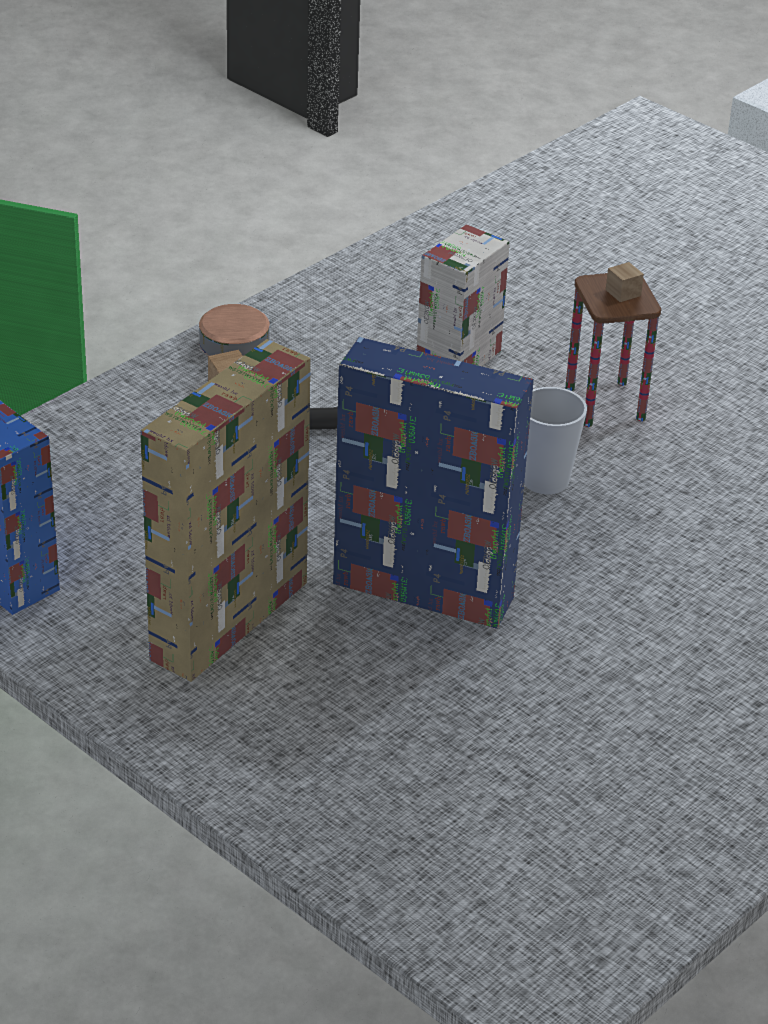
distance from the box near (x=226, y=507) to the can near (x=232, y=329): 1.8 feet
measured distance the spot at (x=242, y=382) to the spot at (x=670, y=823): 1.9 feet
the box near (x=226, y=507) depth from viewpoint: 7.2 feet
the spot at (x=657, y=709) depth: 7.4 feet
